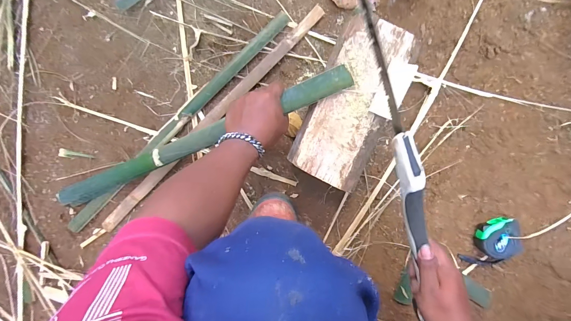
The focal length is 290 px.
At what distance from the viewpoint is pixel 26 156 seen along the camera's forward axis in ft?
2.208

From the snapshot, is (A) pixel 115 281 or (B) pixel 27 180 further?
(B) pixel 27 180

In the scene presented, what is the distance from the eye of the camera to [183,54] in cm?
61.7

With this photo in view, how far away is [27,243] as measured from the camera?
68.7cm

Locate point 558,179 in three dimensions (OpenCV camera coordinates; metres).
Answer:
(0.514, 0.035, 0.544)

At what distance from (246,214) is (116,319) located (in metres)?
0.447

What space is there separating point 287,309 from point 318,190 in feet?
1.413

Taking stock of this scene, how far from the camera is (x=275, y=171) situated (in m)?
0.609

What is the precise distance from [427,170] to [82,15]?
2.660 ft

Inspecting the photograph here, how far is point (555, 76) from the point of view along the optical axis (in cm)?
53.1

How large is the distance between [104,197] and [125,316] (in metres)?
0.544

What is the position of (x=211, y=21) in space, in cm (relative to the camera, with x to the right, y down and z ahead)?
(-15.6, -29.3, 60.9)

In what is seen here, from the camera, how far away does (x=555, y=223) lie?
21.69 inches

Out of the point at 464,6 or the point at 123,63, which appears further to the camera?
the point at 123,63

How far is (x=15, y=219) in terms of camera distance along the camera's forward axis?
0.676m

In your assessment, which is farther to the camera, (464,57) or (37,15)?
(37,15)

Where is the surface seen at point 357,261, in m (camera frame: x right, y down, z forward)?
(0.149, 0.210, 0.599)

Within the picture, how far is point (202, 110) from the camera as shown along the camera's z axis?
2.024ft

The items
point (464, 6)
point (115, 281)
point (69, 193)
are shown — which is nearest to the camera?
point (115, 281)

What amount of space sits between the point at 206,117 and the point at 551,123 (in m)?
0.662

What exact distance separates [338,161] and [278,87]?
15.2 centimetres

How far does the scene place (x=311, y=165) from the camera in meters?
0.470

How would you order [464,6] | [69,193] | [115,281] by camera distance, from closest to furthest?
[115,281], [464,6], [69,193]
